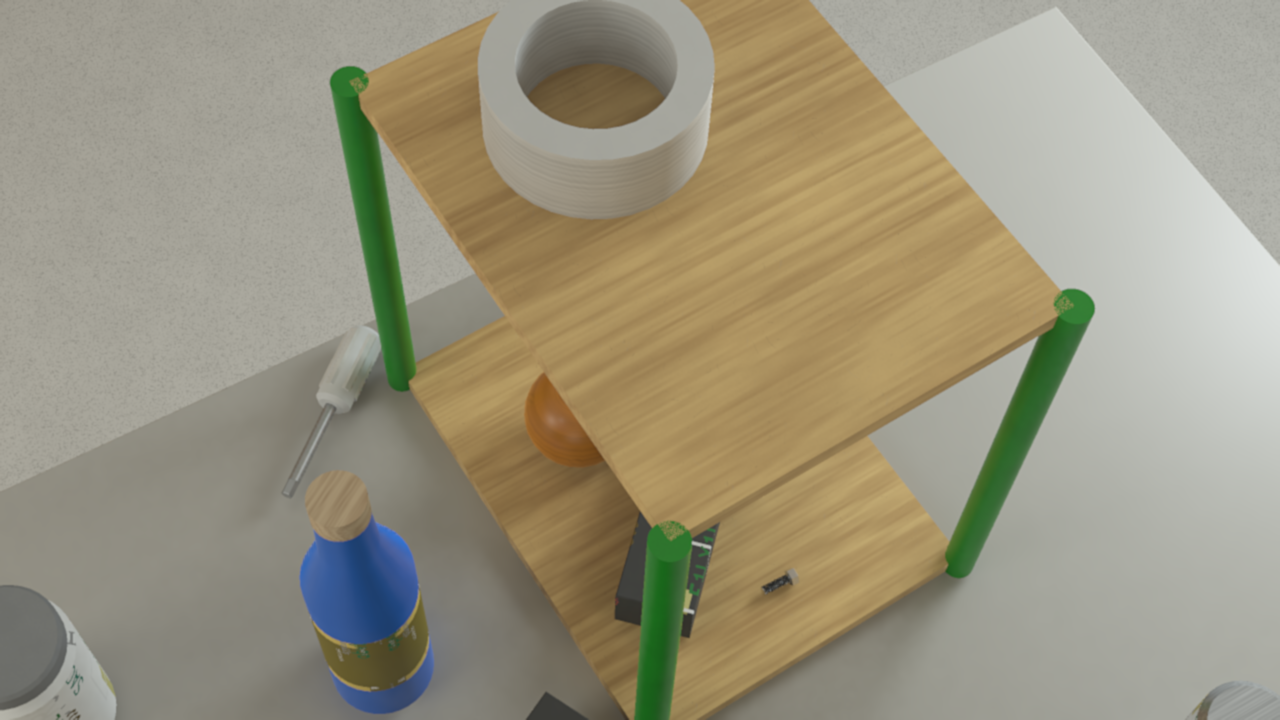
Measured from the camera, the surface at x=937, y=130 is 127.6 cm away.
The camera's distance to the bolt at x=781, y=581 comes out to 108.7 cm.
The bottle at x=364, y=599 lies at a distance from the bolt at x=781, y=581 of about 27.5 cm.
